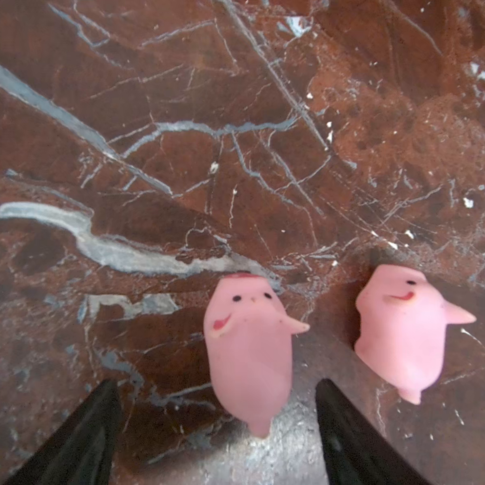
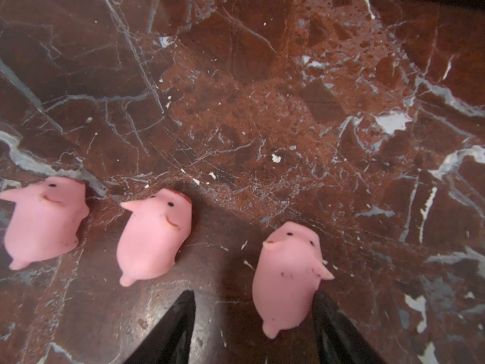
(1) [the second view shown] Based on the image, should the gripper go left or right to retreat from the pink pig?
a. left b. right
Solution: b
